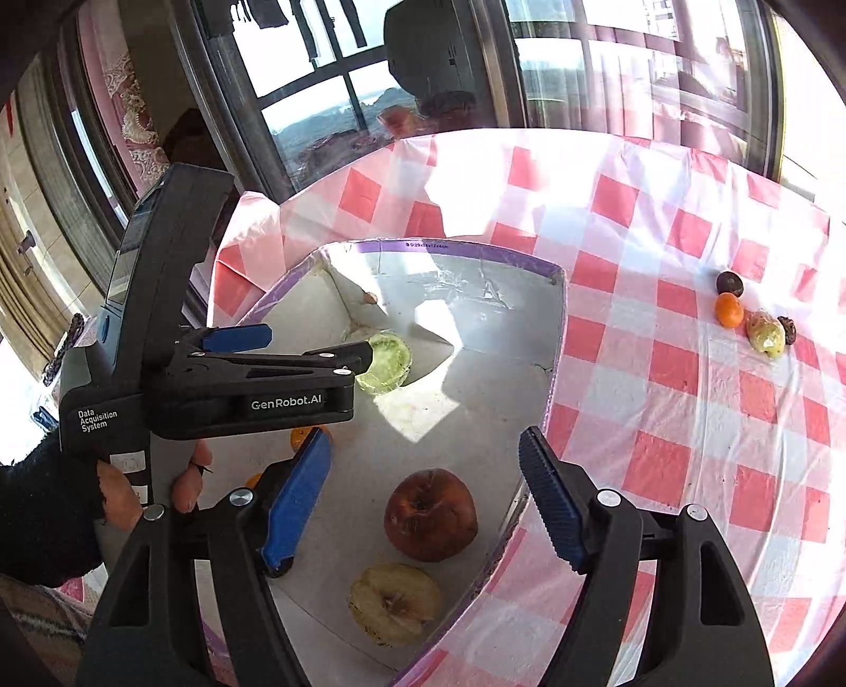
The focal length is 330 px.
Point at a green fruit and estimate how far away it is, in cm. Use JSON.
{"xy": [385, 362], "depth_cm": 30.3}
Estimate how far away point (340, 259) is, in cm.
31.1
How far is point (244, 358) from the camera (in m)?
0.127
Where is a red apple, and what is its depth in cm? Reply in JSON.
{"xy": [430, 516], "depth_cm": 18.0}
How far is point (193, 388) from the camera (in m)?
0.090
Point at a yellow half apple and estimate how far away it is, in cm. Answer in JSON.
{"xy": [394, 603], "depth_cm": 16.6}
